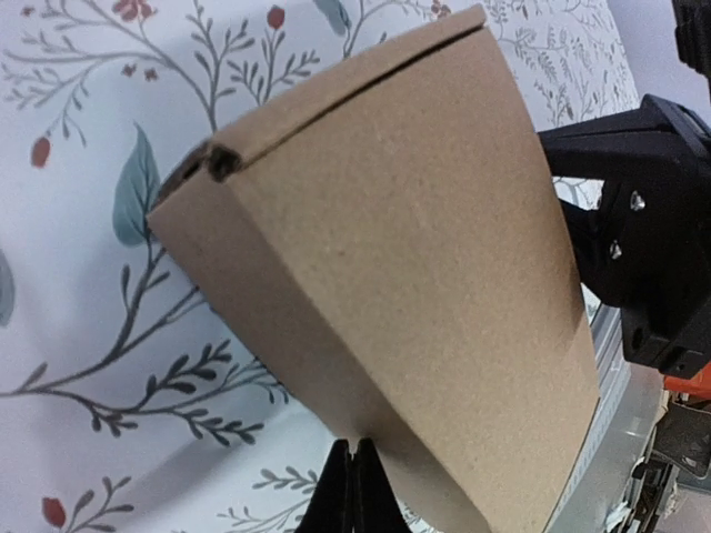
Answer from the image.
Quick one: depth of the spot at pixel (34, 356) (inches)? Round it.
3 in
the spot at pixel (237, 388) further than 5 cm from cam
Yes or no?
Yes
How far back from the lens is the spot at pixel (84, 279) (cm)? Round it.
8 cm
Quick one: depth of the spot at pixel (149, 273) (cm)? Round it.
9 cm
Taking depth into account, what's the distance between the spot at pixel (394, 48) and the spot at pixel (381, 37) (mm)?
79 mm
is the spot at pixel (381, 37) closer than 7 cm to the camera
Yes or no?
No
